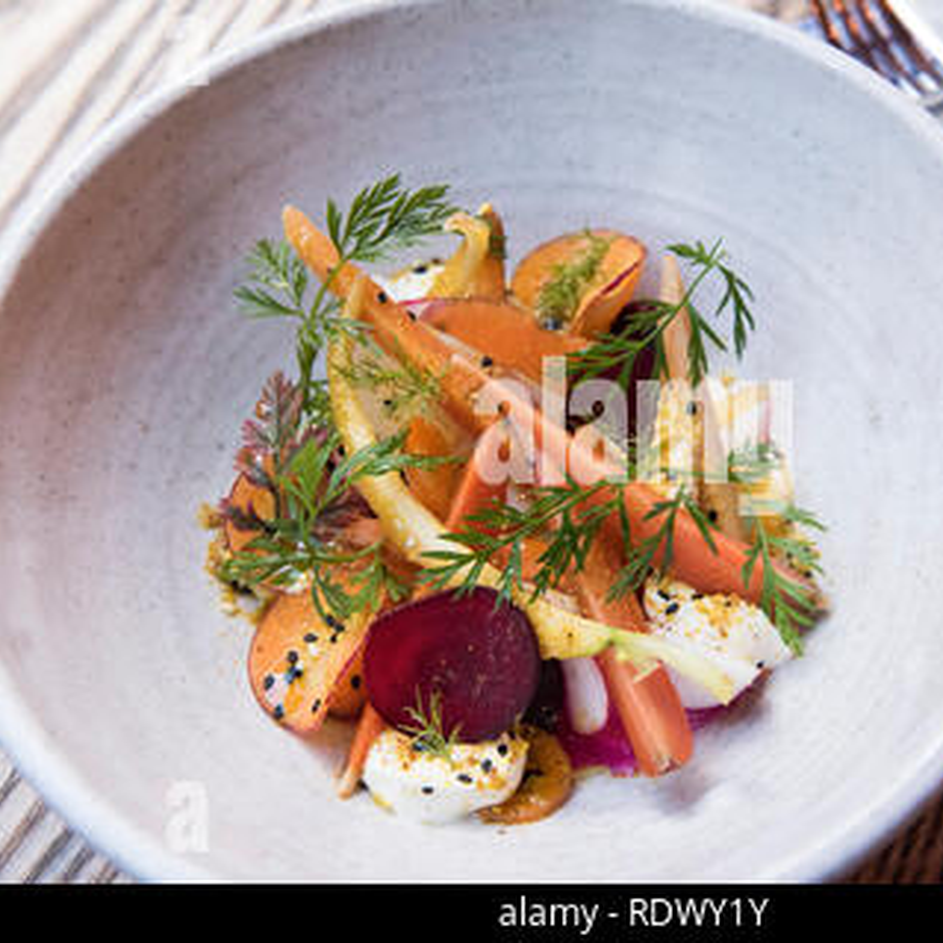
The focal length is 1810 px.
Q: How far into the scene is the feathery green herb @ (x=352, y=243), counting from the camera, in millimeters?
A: 436 mm.
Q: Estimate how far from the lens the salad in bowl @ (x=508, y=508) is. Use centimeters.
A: 38.9 cm.
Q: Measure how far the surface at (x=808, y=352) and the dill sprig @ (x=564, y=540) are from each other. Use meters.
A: 0.091 m.
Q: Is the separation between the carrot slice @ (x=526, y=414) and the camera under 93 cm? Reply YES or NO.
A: YES.
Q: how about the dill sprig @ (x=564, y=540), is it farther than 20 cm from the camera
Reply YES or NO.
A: YES.
